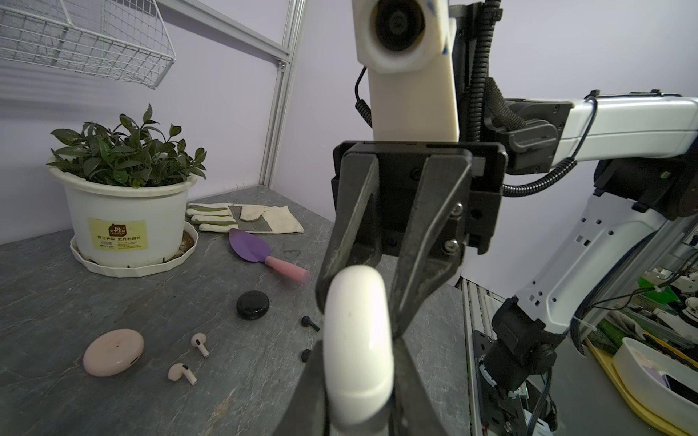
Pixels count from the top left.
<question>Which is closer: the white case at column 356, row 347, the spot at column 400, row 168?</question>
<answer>the white case at column 356, row 347</answer>
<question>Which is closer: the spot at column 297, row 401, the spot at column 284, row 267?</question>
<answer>the spot at column 297, row 401</answer>
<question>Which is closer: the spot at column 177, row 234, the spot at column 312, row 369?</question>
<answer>the spot at column 312, row 369</answer>
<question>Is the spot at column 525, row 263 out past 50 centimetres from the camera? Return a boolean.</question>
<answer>true</answer>
